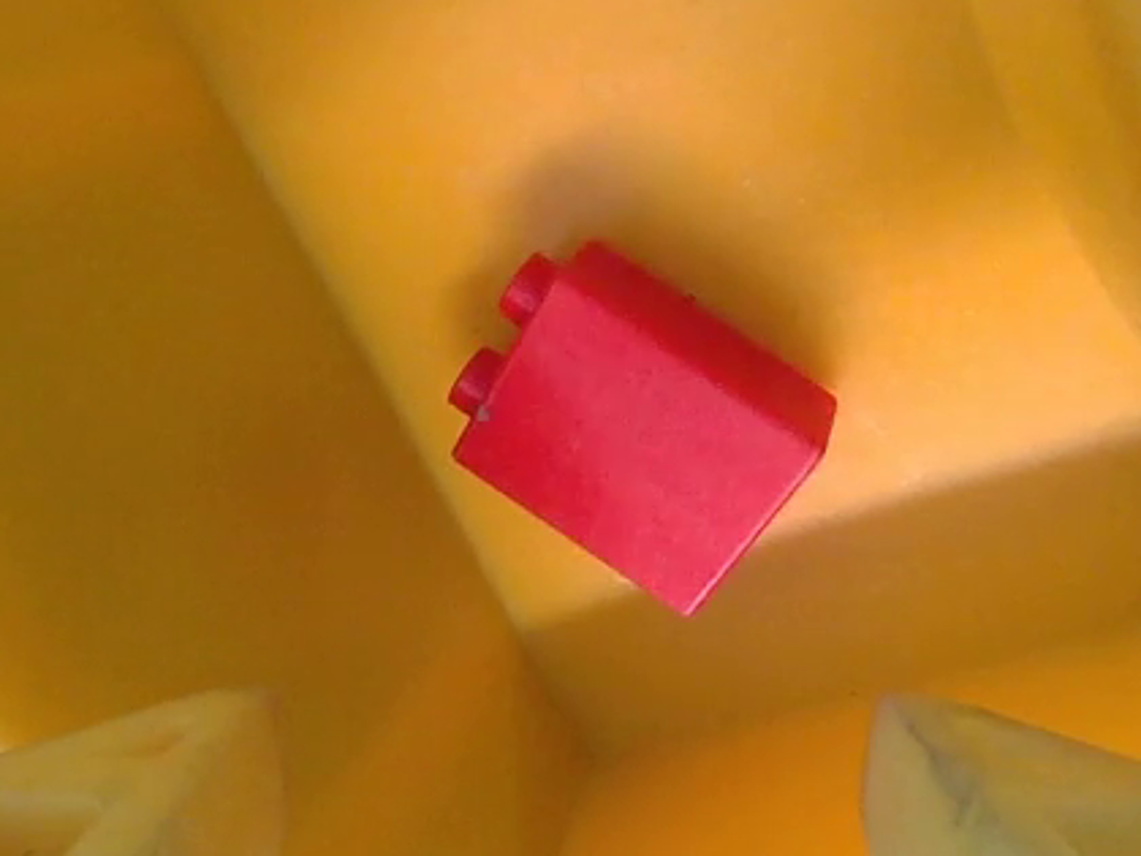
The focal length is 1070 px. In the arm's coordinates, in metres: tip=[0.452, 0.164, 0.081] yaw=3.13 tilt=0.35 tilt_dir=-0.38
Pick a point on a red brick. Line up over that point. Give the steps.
Red brick: pixel (639, 422)
Spot straight below the gripper: (686, 521)
Offset right in the image ≈ -0.006 m
Offset up in the image ≈ 0.013 m
Image right, in the arm's axes = (cos(yaw), sin(yaw)) = (cos(3.13), sin(3.13)) = (-1.000, 0.012)
Image up, in the arm's axes = (-sin(yaw), cos(yaw)) = (-0.012, -1.000)
Move = offset right × image right + offset up × image up = -0.006 × (-1.000, 0.012) + 0.013 × (-0.012, -1.000) = (0.006, -0.013) m
New position = tip + move = (0.452, 0.164) + (0.006, -0.013) = (0.458, 0.151) m
Length of the move = √(0.006² + (-0.013)²) = 0.014 m
Lined up already (within 0.02 m)? 0.014 < 0.02, so yes
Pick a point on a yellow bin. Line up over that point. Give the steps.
Yellow bin: pixel (243, 118)
Spot straight below the gripper: (686, 521)
Offset right in the image ≈ -0.070 m
Offset up in the image ≈ 0.044 m
Image right, in the arm's axes = (cos(yaw), sin(yaw)) = (cos(3.13), sin(3.13)) = (-1.000, 0.012)
Image up, in the arm's axes = (-sin(yaw), cos(yaw)) = (-0.012, -1.000)
Move = offset right × image right + offset up × image up = -0.070 × (-1.000, 0.012) + 0.044 × (-0.012, -1.000) = (0.069, -0.045) m
New position = tip + move = (0.452, 0.164) + (0.069, -0.045) = (0.521, 0.119) m
Length of the move = √(0.069² + (-0.045)²) = 0.082 m
Lined up already (within 0.02 m)? 0.082 ≥ 0.02, so no
